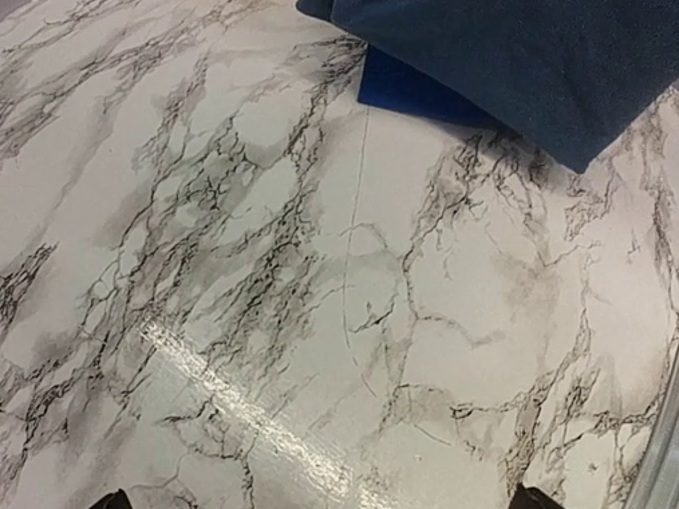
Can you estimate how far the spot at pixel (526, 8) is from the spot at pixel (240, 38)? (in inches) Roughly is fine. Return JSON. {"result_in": 9}
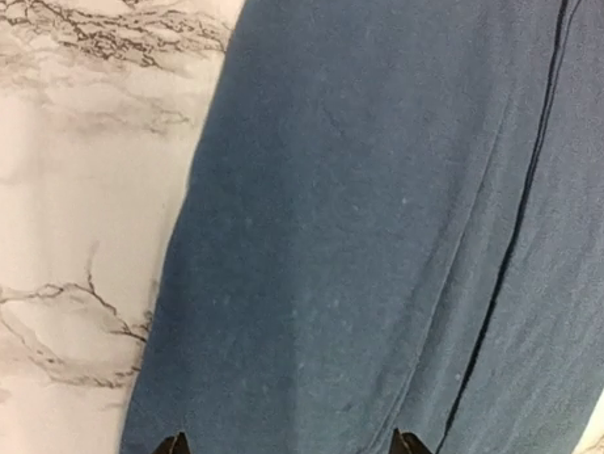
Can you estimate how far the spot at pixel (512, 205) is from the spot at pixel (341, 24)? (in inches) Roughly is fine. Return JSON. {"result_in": 4}
